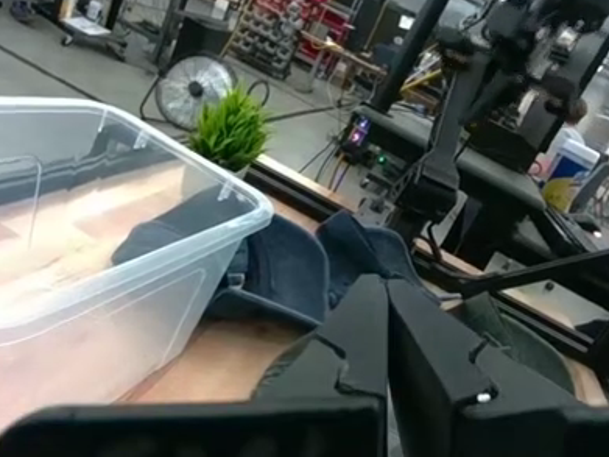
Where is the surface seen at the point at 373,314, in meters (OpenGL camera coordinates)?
(0.012, -0.014, -0.085)

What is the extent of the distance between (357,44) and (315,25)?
417 millimetres

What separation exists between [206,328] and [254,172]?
0.393 meters

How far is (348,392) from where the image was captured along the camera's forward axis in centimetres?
6.1

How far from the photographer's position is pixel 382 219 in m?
0.772

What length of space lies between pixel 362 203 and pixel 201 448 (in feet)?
2.539

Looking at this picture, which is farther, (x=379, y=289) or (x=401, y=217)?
(x=401, y=217)

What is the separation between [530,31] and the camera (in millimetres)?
541

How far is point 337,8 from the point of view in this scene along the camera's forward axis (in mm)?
4423

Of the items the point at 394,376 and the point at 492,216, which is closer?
the point at 394,376

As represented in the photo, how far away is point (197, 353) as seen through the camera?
40.5cm

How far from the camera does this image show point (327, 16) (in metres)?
4.455

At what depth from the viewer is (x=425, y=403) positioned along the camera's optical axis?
0.241 feet

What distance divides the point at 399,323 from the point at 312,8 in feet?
15.750

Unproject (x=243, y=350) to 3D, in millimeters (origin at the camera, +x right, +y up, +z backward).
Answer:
(-50, -101, -428)

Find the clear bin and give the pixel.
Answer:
[30,239]

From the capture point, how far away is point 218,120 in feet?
2.209

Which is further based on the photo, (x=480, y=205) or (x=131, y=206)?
(x=480, y=205)
